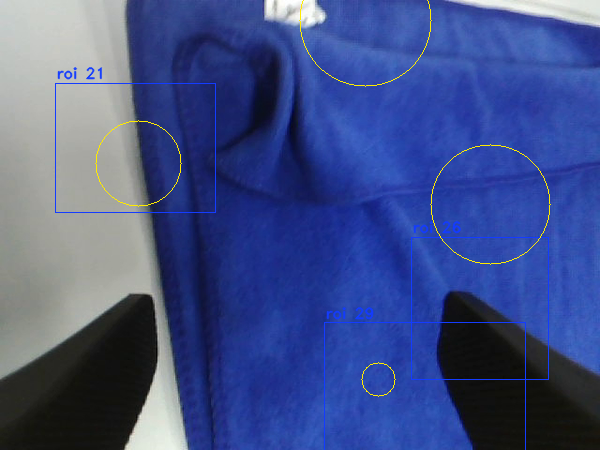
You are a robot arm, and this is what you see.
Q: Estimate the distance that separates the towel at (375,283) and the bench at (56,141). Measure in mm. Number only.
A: 141
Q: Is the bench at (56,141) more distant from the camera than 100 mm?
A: Yep
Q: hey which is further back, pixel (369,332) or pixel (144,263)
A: pixel (369,332)
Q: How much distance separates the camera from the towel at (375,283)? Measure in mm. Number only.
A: 213
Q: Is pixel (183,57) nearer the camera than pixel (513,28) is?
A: Yep
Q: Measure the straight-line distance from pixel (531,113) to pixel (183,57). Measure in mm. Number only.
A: 223
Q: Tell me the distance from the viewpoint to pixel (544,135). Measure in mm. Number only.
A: 297
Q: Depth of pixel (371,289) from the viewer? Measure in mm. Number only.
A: 211
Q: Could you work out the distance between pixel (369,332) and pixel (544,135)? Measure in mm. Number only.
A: 183
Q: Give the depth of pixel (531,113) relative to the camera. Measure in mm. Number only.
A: 292
